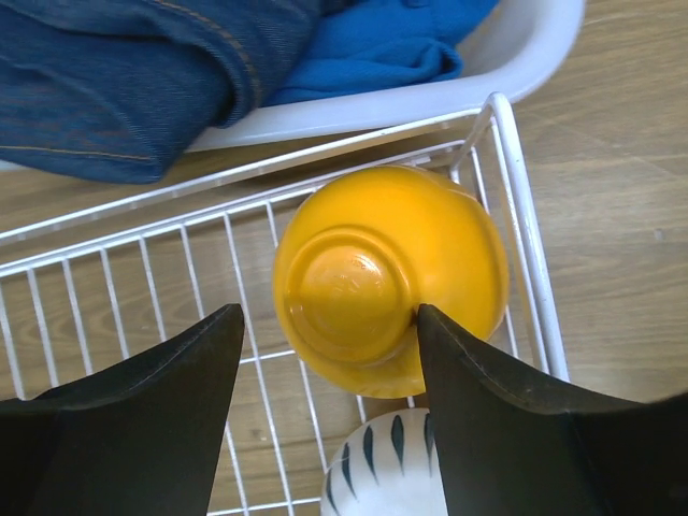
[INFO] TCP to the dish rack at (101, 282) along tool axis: 9.7 cm
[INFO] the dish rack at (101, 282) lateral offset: left 16.6 cm
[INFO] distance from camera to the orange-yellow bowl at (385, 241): 14.5 cm
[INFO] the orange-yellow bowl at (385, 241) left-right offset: right 2.0 cm
